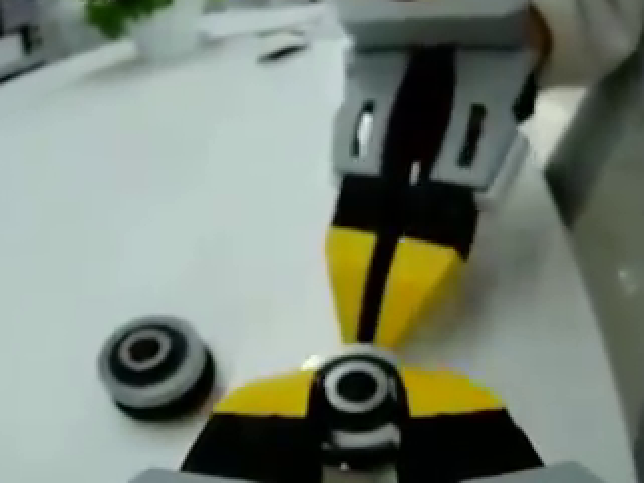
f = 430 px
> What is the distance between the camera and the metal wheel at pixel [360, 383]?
4.3 in
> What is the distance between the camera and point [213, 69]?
24.5 in
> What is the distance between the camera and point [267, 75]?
21.7 in
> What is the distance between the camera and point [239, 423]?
3.4 in
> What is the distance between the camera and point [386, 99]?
6.4 in
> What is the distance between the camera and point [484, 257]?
8.0 in
